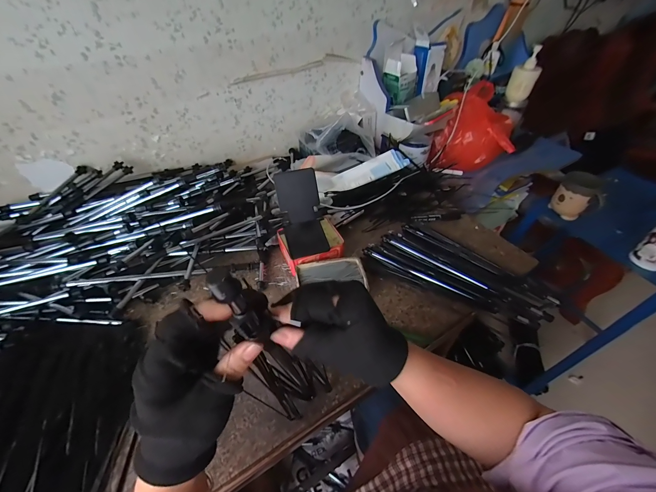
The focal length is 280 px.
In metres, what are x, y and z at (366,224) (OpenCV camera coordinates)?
(0.095, -0.053, 0.691)

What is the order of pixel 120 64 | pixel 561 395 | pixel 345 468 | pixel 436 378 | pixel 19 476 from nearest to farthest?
pixel 436 378 < pixel 19 476 < pixel 120 64 < pixel 345 468 < pixel 561 395

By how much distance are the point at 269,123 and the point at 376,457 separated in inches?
32.51

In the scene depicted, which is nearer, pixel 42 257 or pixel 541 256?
pixel 42 257

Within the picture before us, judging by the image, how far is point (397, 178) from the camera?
755mm

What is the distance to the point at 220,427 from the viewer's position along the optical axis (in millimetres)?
197

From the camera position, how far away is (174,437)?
17.8 cm

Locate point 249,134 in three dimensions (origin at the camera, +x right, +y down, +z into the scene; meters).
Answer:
(-0.218, -0.309, 0.772)

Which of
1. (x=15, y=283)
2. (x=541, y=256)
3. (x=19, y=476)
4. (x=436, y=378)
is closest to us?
(x=436, y=378)

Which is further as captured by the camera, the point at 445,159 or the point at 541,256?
the point at 541,256

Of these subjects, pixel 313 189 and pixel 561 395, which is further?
pixel 561 395

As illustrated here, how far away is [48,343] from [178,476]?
40.6cm

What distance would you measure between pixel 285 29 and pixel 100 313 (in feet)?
2.379

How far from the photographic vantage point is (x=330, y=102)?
84.4 centimetres

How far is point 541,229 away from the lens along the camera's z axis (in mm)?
1238

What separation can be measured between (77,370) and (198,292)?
20.3 centimetres

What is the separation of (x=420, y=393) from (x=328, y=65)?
81.8 centimetres

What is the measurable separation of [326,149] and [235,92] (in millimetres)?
261

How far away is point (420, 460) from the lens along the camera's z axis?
47.5 centimetres

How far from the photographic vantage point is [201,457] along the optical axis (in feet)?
0.653

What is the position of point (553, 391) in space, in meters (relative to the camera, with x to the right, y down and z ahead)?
(0.954, 0.615, 1.182)

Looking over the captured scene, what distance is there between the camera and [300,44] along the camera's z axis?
0.699 m

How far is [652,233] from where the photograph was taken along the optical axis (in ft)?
2.080
